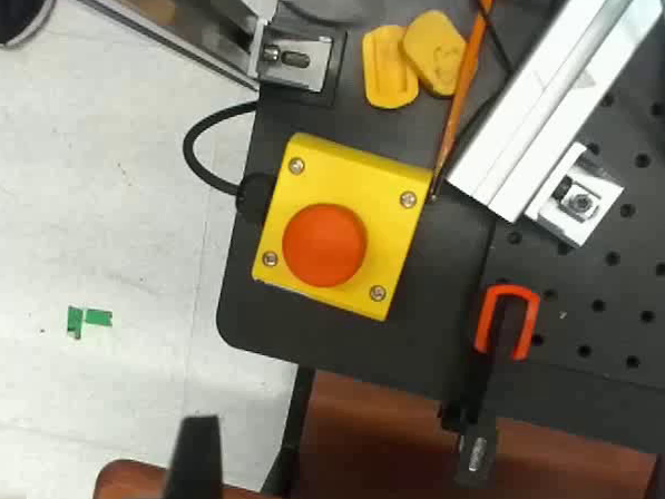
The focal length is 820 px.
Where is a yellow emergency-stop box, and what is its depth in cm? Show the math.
Pixel: (344, 226)
Opposite edges: (316, 300), (361, 150)
Size in pixels = sqrt((361 - 316)**2 + (300 - 150)**2) = 157 px
Actual size ~ 8.5 cm
Depth = focal length * actual size / size in pixels = 820 * 8.5 / 157 = 44.4 cm
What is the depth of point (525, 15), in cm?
42.6
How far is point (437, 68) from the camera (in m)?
0.43
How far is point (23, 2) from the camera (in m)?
1.14
